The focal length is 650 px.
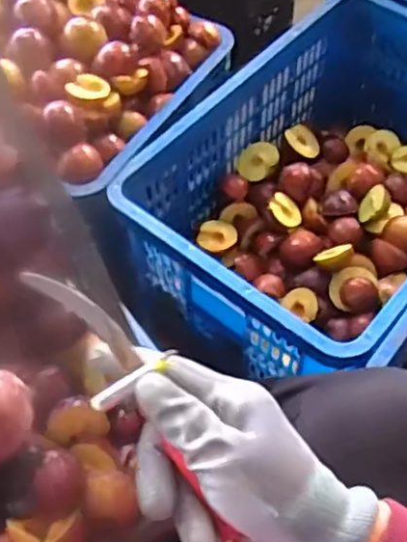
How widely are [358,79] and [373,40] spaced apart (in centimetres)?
6.5

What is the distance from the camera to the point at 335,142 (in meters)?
1.036

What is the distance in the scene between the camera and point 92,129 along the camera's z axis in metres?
0.787

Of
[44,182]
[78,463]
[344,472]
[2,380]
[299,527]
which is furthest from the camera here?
[44,182]

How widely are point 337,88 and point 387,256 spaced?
32.6 cm

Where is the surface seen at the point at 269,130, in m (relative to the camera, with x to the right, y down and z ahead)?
(0.102, -0.212, 1.025)

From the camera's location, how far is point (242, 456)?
30.3cm

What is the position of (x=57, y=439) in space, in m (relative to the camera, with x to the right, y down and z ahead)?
(-0.118, 0.136, 0.511)

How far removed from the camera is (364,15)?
38.99 inches

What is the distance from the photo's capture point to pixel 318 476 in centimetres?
31.5

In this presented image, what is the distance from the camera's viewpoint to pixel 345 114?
3.594 ft

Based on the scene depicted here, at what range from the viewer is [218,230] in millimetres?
943

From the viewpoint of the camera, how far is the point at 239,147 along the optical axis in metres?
0.971

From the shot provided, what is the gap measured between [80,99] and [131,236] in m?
0.167

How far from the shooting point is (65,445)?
511 mm

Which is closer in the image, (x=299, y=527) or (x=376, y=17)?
(x=299, y=527)

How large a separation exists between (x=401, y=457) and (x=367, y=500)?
14.9 centimetres

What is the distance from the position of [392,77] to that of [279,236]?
0.323 meters

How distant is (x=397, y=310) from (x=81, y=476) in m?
0.366

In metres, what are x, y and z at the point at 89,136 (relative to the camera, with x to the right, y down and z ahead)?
(-0.134, -0.155, 0.785)

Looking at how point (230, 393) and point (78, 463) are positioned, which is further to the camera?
point (78, 463)

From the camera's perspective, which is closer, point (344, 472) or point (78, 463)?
point (344, 472)

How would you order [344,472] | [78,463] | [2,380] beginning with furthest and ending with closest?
[78,463], [344,472], [2,380]
